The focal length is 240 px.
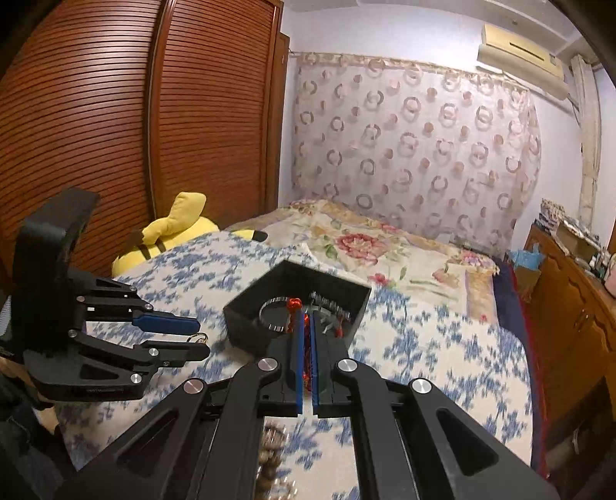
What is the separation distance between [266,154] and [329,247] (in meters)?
0.703

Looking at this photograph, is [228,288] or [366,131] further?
[366,131]

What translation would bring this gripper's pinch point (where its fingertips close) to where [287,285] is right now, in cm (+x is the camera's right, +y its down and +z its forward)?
(-3.0, 0.1, 20.9)

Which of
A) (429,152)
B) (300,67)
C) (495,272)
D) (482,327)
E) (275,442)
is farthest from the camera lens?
(300,67)

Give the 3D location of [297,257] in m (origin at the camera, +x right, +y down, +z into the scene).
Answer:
(-0.017, -0.003, 0.449)

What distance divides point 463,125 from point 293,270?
1.981 metres

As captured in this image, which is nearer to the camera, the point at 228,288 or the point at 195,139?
the point at 228,288

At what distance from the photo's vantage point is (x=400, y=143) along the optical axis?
1713 millimetres

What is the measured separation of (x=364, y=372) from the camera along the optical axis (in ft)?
0.240

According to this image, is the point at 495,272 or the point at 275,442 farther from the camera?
the point at 495,272

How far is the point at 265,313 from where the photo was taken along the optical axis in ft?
1.022

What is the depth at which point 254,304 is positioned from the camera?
0.951ft

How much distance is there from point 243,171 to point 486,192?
1.852 m

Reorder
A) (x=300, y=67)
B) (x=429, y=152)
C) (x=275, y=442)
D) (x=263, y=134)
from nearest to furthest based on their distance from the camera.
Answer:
(x=275, y=442) < (x=263, y=134) < (x=429, y=152) < (x=300, y=67)

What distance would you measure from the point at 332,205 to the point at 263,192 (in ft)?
1.466

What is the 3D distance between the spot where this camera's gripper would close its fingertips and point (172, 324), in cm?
12.3

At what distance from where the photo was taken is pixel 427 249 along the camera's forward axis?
117.9cm

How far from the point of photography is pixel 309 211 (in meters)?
1.385

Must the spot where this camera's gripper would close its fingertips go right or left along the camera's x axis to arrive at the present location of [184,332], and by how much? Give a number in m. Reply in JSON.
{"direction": "left", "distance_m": 0.108}

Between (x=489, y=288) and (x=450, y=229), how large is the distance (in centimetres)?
106.6

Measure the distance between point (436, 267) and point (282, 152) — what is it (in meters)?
1.811

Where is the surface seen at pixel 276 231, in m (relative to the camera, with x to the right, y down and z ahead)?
(-0.145, -0.132, 1.111)

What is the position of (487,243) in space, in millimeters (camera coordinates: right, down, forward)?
(1566, -139, 1618)

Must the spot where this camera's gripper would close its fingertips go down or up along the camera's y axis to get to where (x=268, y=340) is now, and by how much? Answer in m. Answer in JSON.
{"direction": "down", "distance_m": 0.041}

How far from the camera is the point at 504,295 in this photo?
32.20 inches

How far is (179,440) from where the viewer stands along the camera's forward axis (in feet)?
0.134

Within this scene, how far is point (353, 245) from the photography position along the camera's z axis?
45.14 inches
